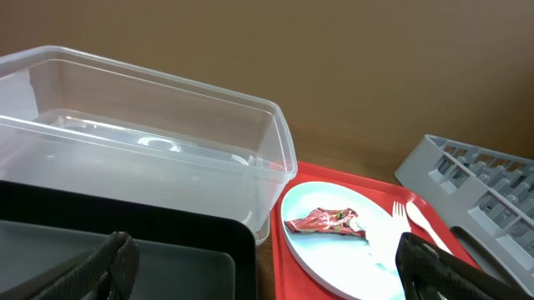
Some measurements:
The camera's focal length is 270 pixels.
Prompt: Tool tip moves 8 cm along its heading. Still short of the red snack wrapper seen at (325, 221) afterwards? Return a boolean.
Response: true

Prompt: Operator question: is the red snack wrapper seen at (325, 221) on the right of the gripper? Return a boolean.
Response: true

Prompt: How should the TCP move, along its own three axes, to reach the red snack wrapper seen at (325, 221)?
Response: right 7.4 cm, down 15.9 cm, forward 19.8 cm

